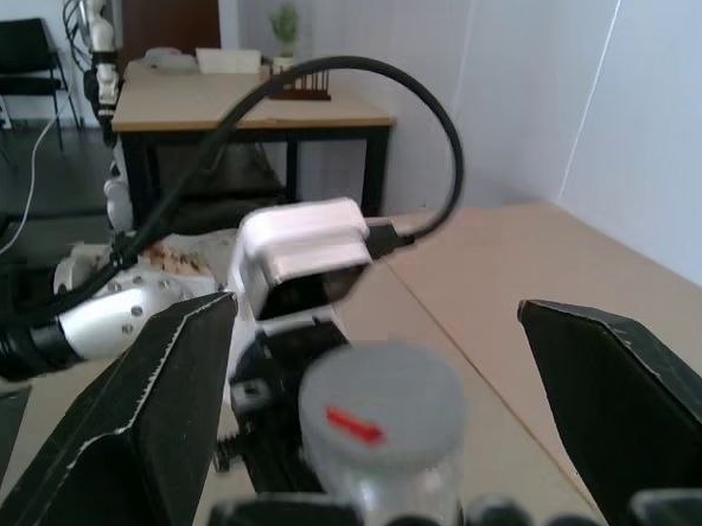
Give me the difference in range between the spot at column 292, row 314 and the spot at column 179, row 391, the first being farther. In cm, please. Number only. 12
Find the depth of the spot at column 279, row 271. In cm, please. Number only. 15
Range to the spot at column 663, row 380? In cm, please. Number only. 6
